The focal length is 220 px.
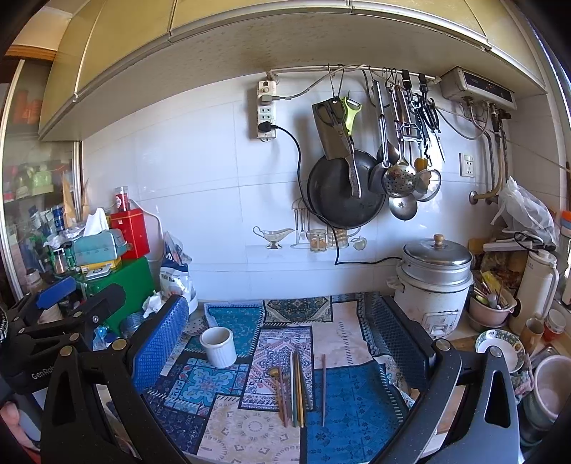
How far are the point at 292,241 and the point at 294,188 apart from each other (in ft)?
0.564

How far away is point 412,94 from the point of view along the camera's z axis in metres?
0.474

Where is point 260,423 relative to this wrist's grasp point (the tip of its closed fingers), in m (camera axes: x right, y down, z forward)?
(-0.041, 0.371, 0.219)

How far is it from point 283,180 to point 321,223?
182 mm

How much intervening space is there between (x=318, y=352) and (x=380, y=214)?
0.468m

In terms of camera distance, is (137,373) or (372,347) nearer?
(137,373)

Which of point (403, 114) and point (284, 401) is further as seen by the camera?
point (403, 114)

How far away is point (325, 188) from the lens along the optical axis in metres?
0.586

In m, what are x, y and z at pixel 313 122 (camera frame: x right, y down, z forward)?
(0.106, -0.349, 0.611)

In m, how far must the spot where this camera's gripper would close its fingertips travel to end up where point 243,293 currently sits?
0.701

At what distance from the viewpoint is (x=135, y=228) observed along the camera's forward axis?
72.1cm

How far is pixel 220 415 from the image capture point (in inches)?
14.38

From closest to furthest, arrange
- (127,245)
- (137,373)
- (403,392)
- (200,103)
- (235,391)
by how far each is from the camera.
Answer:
(137,373) < (403,392) < (235,391) < (200,103) < (127,245)

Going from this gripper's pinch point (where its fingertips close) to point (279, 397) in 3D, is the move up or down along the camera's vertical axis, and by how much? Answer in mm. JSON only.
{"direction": "down", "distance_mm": 348}

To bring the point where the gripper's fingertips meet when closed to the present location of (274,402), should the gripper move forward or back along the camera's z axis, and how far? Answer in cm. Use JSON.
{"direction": "forward", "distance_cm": 28.0}

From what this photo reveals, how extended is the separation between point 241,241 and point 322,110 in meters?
0.491

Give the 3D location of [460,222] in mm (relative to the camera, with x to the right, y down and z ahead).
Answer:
(680, -49, 619)

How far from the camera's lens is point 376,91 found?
0.477m

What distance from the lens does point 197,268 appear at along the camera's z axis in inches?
31.28

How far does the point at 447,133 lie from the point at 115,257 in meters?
1.253

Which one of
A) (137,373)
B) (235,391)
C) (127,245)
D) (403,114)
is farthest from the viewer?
(127,245)

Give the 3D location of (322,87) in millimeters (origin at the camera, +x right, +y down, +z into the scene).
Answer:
(137, -470, 573)

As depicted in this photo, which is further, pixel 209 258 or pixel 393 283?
pixel 209 258

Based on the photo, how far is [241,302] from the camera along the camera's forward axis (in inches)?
31.03

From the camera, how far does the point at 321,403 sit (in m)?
0.393

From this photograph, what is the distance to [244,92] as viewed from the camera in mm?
609

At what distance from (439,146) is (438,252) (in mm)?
321
